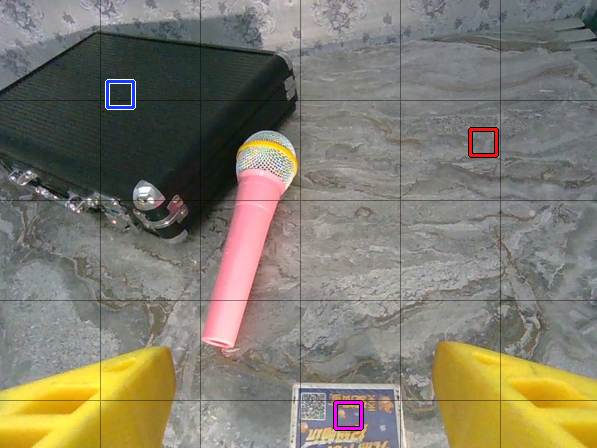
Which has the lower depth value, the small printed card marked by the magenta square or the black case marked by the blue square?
small printed card

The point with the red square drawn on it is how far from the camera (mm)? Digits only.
322

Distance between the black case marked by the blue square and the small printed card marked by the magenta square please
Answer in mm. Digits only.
335

